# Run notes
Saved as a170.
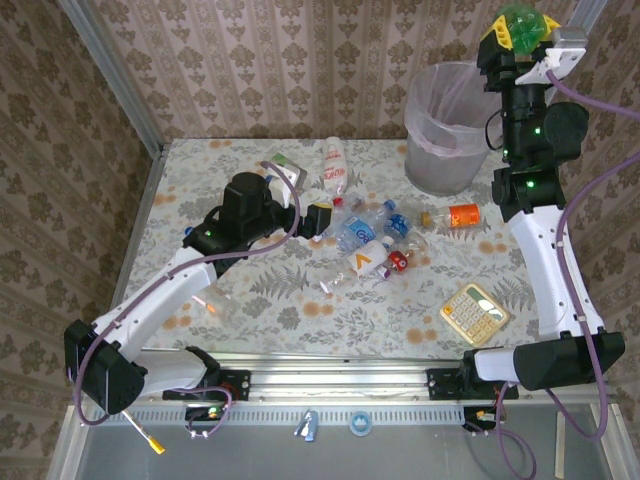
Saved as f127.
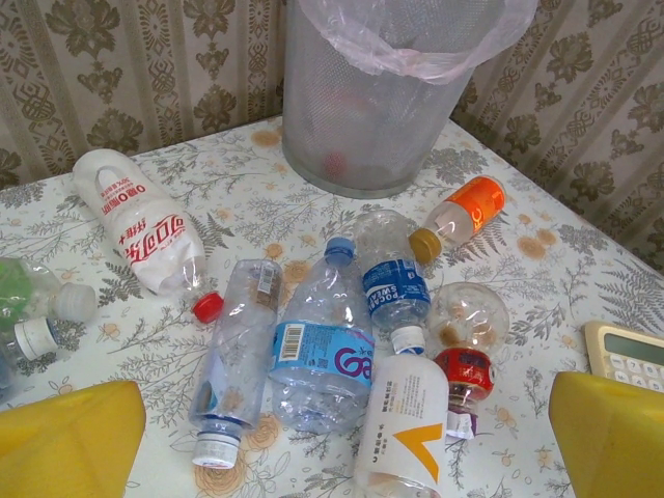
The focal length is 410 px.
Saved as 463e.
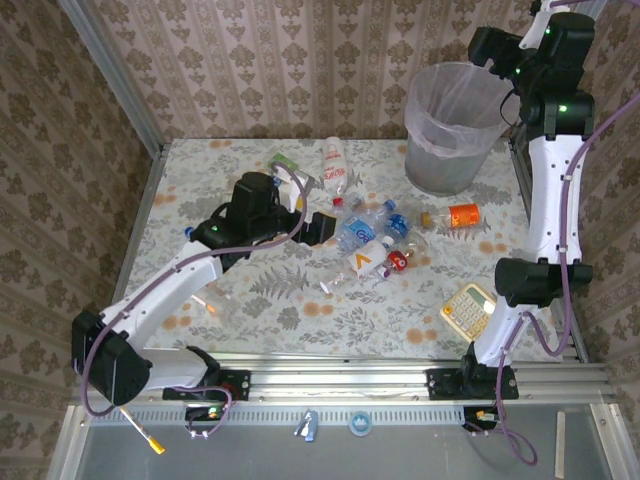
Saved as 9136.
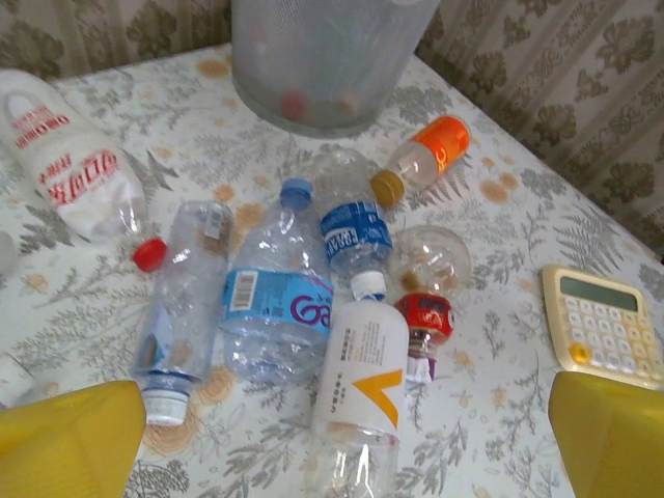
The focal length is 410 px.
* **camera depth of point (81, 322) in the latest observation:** 323mm
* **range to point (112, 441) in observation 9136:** 83mm
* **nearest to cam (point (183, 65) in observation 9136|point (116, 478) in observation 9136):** Point (116, 478) in observation 9136
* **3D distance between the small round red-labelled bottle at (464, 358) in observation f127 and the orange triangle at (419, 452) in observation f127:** 106mm
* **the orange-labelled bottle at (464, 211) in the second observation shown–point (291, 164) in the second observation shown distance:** 243mm
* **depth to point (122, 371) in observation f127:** 354mm
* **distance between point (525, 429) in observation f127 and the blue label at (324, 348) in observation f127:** 217mm
